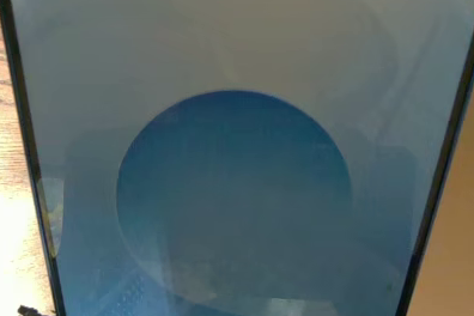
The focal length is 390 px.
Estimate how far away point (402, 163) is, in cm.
7.3
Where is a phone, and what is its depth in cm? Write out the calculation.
Location: (239, 111)
Opposite edges: (36, 202), (436, 202)
Size in pixels = 436 - 36 = 400 px
True size: about 7.7 cm
Distance from the camera = focal length * true size / size in pixels = 390 * 7.7 / 400 = 7.5 cm
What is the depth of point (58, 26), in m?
0.063
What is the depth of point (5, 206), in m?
0.232
